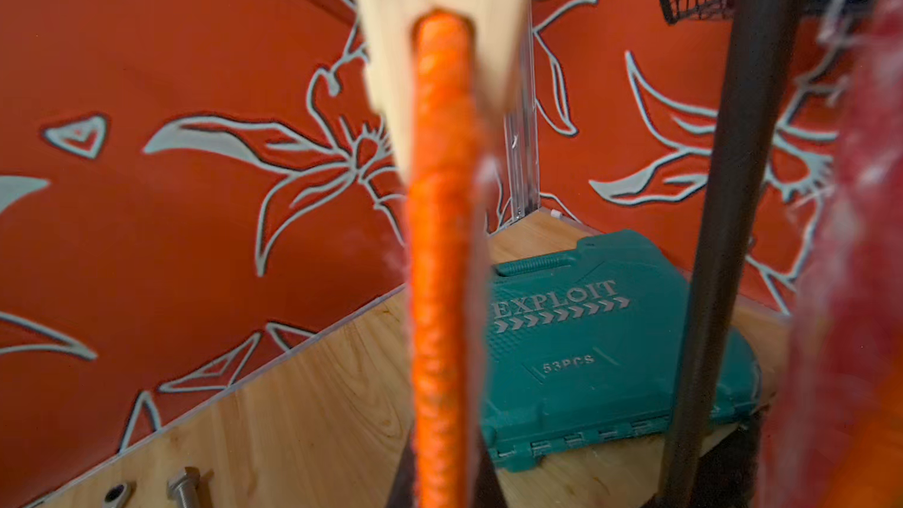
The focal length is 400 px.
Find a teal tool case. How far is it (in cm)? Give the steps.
Location: (588, 306)
Endpoints: (579, 446), (591, 236)
Apparent size = √((591 - 579)² + (446 - 236)²) = 210 px
True size ≈ 19.8 cm
Distance = focal length · true size / apparent size = 400 · 19.8 / 210 = 37.7 cm
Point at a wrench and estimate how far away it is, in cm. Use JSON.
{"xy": [116, 498], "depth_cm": 32.6}
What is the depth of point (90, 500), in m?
0.337
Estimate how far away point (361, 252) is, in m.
0.522
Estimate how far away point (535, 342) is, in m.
0.326
